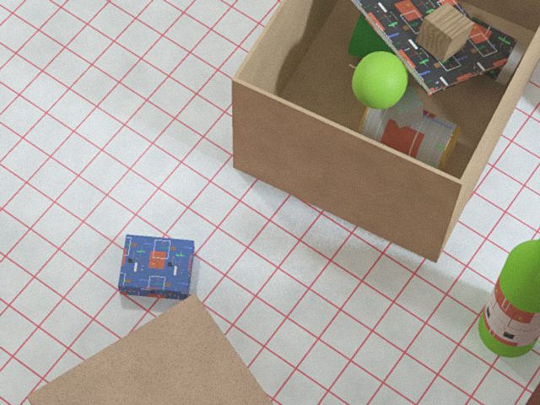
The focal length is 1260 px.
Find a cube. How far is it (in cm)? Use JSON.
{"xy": [444, 32], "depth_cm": 155.3}
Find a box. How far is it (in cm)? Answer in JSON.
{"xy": [156, 267], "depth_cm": 159.3}
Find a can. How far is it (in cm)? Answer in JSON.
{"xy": [414, 137], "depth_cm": 164.7}
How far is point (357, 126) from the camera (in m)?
1.721
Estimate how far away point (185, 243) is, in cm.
160.9
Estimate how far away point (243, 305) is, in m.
1.601
